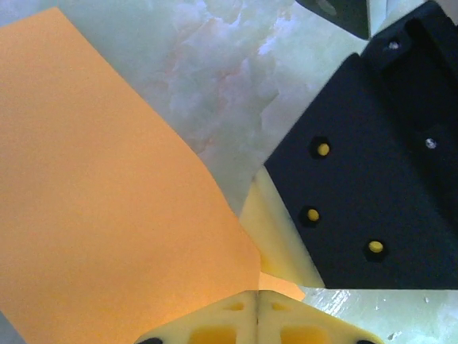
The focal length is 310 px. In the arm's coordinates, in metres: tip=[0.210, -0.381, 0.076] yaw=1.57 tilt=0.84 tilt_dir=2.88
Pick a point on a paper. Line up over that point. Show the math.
Paper: pixel (104, 223)
Spot straight below the gripper: (223, 286)
Offset right in the image ≈ -0.057 m
Offset up in the image ≈ 0.027 m
Image right, in the arm's axes = (cos(yaw), sin(yaw)) = (cos(1.57), sin(1.57)) = (0.001, 1.000)
Image up, in the arm's axes = (-sin(yaw), cos(yaw)) = (-1.000, 0.001)
Move = offset right × image right + offset up × image up = -0.057 × (0.001, 1.000) + 0.027 × (-1.000, 0.001) = (-0.027, -0.057) m
New position = tip + move = (0.210, -0.381) + (-0.027, -0.057) = (0.183, -0.438) m
Distance to move = √((-0.027)² + (-0.057)²) = 0.063 m
Lined up before the move (within 0.02 m)? 0.063 ≥ 0.02, so no
